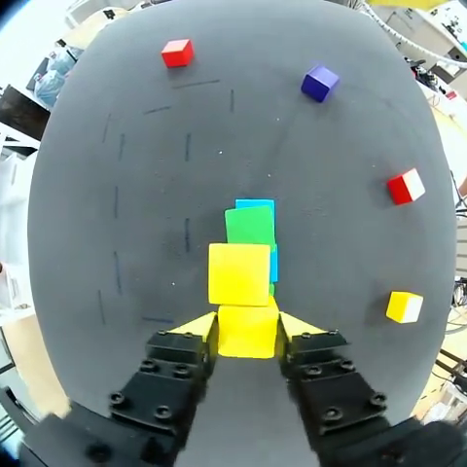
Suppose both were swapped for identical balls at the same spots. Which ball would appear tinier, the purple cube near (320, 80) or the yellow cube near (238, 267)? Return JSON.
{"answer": "the purple cube"}
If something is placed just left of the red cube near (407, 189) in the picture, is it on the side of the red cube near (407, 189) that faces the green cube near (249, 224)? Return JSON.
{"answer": "yes"}
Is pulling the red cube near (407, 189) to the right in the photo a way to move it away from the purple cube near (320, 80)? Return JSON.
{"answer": "yes"}
